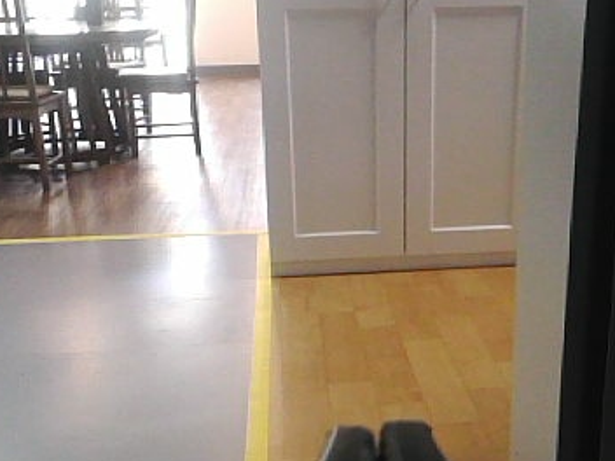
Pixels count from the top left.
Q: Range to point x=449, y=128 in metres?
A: roughly 2.84 meters
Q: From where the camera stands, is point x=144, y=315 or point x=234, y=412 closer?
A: point x=234, y=412
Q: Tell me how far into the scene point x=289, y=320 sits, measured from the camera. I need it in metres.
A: roughly 2.61 meters
